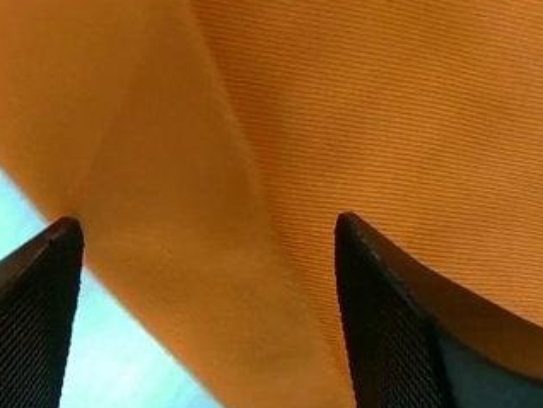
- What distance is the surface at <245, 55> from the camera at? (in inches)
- 6.0 inches
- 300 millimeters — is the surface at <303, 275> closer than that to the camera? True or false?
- true
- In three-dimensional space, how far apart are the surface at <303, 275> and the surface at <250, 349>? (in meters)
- 0.023 meters
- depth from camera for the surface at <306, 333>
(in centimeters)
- 17.8 centimeters
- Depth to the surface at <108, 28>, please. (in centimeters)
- 14.1 centimeters
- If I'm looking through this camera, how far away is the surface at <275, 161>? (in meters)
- 0.162 meters
